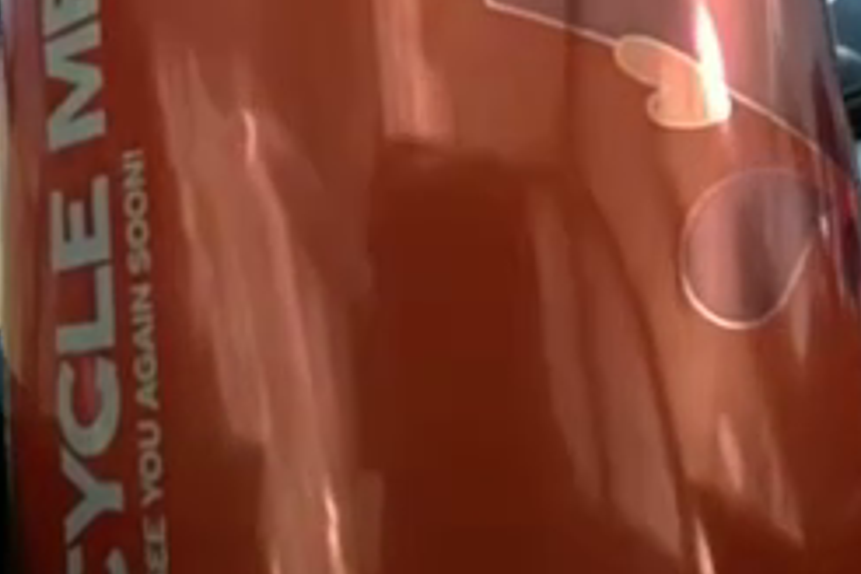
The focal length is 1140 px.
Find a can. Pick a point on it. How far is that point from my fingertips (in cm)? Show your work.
Where the fingertips would meet: at (398, 355), depth ≈ 11.0 cm
Can: at (467, 481), depth ≈ 6.3 cm
Ahead = object depth − fingertip depth = 6.3 − 11.0 = -4.7 cm
Right of the fingertips ≈ -0.1 cm
Down from the fingertips ≈ -0.1 cm
Total distance = √(ahead² + right² + down²) = √((-4.7)² + (-0.1)² + (-0.1)²) = 4.7 cm
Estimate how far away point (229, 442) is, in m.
0.07
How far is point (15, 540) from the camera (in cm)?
7.6
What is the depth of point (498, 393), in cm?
6.4
